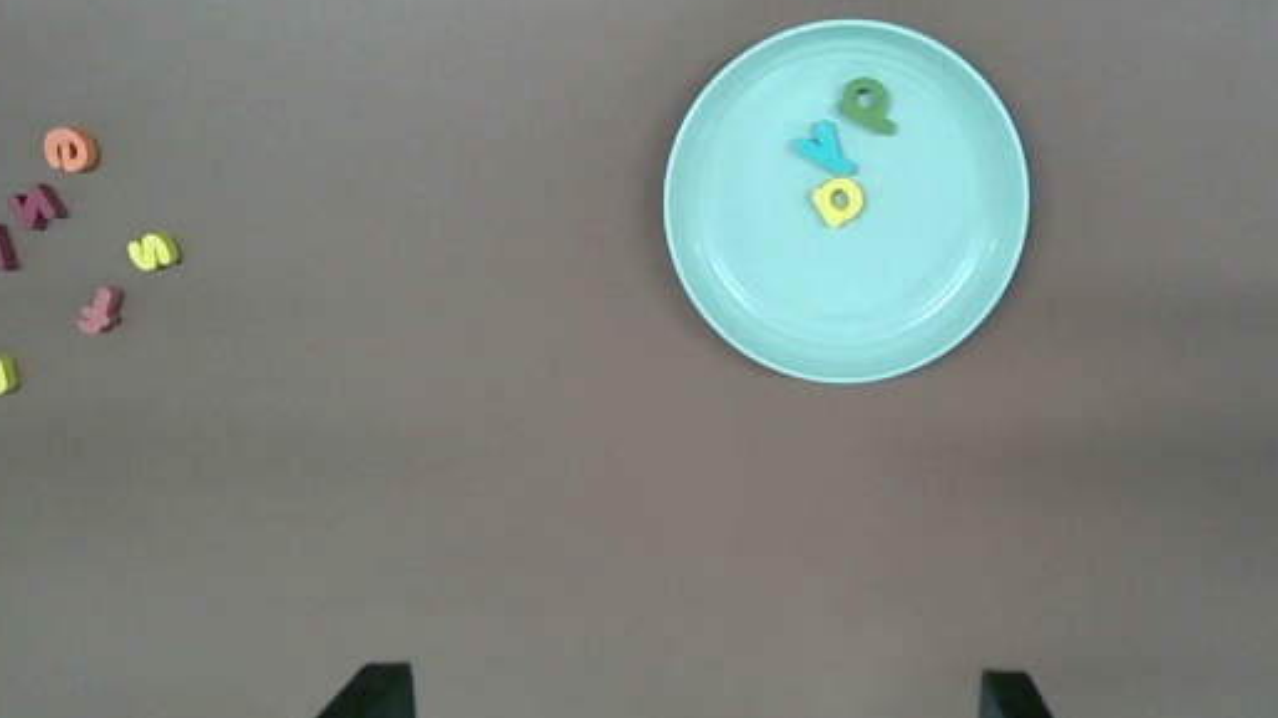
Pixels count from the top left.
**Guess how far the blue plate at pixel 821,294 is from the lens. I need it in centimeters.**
56.1 centimetres

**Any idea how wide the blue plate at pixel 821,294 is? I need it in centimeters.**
19.8 centimetres

